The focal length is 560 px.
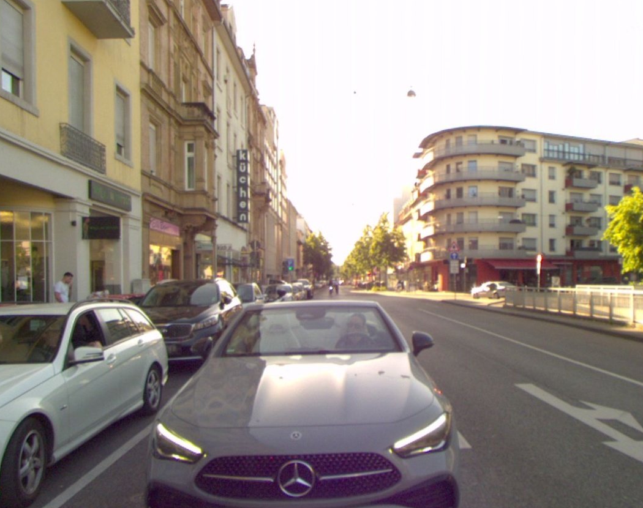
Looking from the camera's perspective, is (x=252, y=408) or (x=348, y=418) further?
(x=252, y=408)

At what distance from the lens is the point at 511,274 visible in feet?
206

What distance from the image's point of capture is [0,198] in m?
13.7

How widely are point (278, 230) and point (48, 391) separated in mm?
60488

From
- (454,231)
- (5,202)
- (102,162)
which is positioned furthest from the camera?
(454,231)

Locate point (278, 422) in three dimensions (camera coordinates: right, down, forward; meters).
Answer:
(-0.24, 0.96, 3.13)

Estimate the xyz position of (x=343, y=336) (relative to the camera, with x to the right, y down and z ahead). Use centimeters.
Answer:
(21, 78, 520)

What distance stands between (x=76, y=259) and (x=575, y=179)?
6175cm

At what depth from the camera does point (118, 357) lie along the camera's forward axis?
5.98 meters

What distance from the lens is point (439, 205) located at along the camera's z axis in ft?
205

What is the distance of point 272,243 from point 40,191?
1767 inches

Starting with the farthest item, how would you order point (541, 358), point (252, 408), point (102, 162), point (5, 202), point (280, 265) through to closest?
point (280, 265) > point (102, 162) > point (5, 202) > point (541, 358) > point (252, 408)

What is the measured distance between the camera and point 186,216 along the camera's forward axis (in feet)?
79.2

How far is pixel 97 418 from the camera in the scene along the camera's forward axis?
16.9ft

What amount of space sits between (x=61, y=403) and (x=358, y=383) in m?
2.51

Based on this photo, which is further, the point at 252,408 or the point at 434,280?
the point at 434,280

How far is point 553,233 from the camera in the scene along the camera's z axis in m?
64.3

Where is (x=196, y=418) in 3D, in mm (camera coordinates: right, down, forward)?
(-763, 1015, 3392)

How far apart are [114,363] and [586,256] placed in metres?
67.4

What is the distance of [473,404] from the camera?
7.20m

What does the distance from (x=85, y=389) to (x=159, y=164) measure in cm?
1785

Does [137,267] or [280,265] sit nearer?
[137,267]

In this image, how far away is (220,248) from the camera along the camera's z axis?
103 feet
